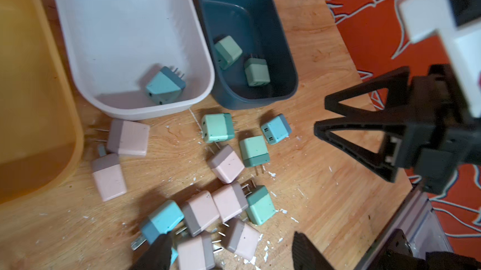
1. Swinging the camera left or right: which one points it more away from the yellow bin at 21,140?
A. left
B. right
B
2. In a 180-degree rotated copy of this photo, is the gripper to the right of the light blue plug at 166,86?
A. no
B. yes
A
